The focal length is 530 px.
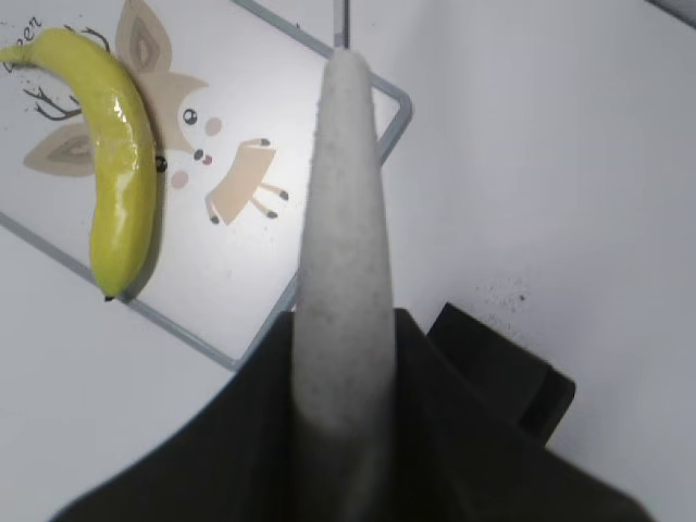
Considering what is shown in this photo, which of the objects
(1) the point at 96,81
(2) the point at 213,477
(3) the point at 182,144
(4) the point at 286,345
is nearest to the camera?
(2) the point at 213,477

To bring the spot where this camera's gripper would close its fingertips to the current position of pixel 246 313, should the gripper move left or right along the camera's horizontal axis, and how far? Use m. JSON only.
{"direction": "left", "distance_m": 0.069}

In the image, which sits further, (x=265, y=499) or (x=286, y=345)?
(x=286, y=345)

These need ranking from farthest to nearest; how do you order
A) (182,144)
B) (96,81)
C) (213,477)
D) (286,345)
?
(182,144)
(96,81)
(286,345)
(213,477)

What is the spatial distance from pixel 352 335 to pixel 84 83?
1.043 feet

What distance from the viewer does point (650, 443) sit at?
34.9 centimetres

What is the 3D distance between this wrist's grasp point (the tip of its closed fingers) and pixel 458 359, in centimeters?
20.4

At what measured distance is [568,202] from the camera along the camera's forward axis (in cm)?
35.2

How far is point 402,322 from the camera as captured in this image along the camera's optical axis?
4.30 inches

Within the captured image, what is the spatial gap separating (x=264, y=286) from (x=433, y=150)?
14.6 cm

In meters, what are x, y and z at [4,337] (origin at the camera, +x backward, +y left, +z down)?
(-0.378, 0.242, 0.068)

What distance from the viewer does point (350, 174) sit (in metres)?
0.10

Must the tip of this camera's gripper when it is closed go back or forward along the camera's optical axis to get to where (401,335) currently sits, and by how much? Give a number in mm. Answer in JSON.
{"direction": "back", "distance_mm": 19}

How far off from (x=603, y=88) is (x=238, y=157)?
244 millimetres

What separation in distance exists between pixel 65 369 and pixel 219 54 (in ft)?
0.79

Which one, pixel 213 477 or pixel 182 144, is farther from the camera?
pixel 182 144

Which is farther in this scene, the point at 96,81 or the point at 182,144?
the point at 182,144

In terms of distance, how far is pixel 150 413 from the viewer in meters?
0.37

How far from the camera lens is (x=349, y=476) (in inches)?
3.30

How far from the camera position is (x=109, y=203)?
334 mm

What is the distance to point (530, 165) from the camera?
0.35 metres

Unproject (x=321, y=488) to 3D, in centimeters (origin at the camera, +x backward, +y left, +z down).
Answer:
(-8.4, 0.5, 3.9)

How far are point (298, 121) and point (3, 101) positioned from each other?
0.674 ft

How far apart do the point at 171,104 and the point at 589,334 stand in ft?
1.04

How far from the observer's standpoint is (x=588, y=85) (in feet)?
1.15

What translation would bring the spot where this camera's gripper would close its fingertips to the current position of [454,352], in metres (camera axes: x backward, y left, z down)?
(-0.198, -0.063, 0.041)

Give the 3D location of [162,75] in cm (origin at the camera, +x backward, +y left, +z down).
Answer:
(-36.4, 12.7, -11.2)
